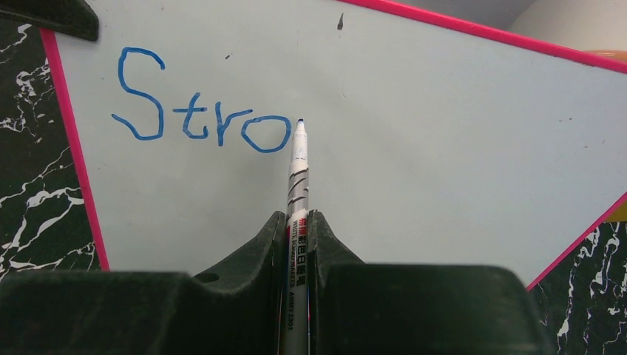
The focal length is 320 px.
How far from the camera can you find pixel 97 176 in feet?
0.695

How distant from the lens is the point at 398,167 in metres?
0.229

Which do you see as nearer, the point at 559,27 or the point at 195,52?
the point at 195,52

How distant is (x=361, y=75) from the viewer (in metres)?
0.184

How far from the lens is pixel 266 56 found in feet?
0.569

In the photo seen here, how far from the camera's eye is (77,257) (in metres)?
0.318

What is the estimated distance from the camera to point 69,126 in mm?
188

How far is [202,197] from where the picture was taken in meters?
0.231

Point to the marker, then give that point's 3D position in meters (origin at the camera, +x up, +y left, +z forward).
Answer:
[297,174], at (0.003, 0.008, 0.156)

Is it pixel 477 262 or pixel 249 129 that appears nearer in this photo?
pixel 249 129

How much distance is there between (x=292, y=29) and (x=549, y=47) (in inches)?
5.84

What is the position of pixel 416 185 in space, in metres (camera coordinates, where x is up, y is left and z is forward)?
(-0.003, -0.077, 0.240)

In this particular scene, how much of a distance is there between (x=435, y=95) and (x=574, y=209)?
7.34 inches

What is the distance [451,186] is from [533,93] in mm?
81

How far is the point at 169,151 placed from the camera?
207 mm

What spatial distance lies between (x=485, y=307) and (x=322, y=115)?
175 mm

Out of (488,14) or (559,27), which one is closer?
(559,27)

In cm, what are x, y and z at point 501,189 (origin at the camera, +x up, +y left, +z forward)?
(-0.7, -14.8, 25.1)
